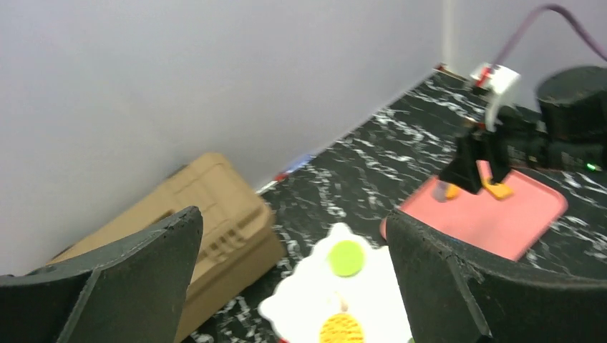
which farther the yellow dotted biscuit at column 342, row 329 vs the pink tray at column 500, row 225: The pink tray
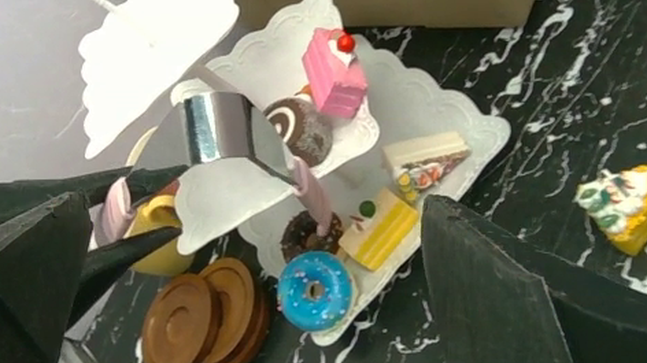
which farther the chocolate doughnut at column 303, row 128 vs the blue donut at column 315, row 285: The blue donut
